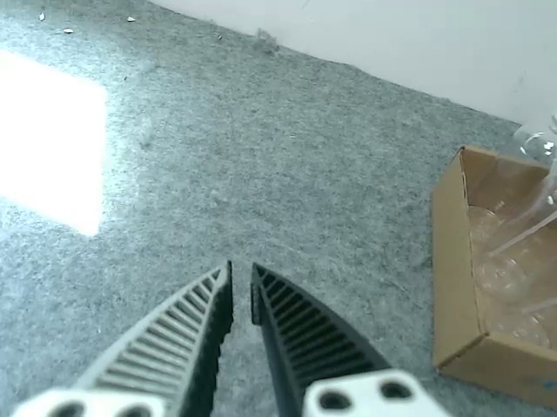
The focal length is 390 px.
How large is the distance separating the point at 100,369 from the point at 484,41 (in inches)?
19.34

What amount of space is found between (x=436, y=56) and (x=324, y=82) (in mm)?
134

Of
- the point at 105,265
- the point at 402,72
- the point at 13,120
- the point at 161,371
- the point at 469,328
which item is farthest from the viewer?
the point at 402,72

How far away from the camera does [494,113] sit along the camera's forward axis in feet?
1.57

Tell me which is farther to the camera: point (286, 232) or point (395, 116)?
point (395, 116)

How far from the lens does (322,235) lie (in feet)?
1.06

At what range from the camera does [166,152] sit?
37.2 cm

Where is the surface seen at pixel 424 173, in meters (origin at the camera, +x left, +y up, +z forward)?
(-0.146, 0.037, 0.392)

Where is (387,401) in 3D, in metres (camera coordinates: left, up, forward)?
(-0.020, -0.035, 0.072)

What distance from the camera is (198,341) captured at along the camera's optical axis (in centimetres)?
9.1

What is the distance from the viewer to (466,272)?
25.0 centimetres

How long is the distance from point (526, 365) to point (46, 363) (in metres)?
0.28

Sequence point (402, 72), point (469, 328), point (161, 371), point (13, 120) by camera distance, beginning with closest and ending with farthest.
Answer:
point (161, 371) < point (469, 328) < point (13, 120) < point (402, 72)

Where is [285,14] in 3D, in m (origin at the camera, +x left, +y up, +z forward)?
(-0.010, 0.256, 0.511)

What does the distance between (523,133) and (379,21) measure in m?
0.26

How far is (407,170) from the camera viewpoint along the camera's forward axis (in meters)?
0.39

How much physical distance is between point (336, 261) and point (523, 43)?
32.6 centimetres

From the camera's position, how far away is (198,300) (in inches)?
4.28

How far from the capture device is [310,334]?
0.319 feet

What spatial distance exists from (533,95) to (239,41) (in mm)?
370

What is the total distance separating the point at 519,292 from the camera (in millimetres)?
303

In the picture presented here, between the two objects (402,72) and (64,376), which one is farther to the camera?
(402,72)
